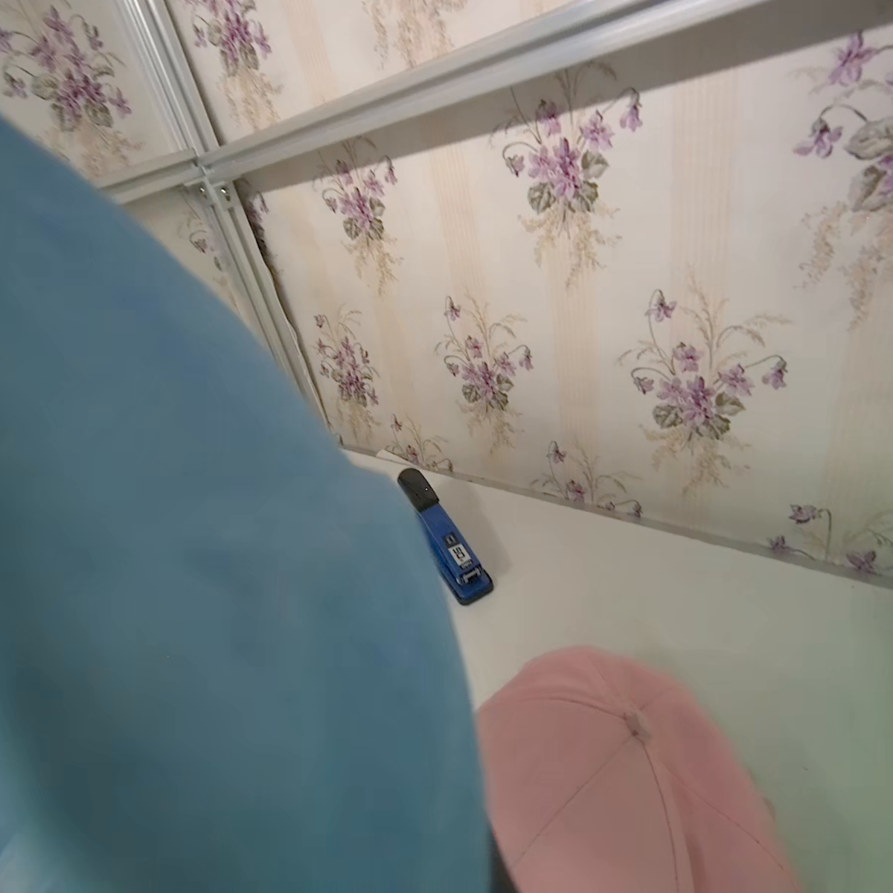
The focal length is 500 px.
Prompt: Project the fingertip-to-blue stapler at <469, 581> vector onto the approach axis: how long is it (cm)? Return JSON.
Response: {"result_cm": 30}

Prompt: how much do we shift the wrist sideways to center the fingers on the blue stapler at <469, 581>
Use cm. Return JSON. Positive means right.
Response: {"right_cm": 6}

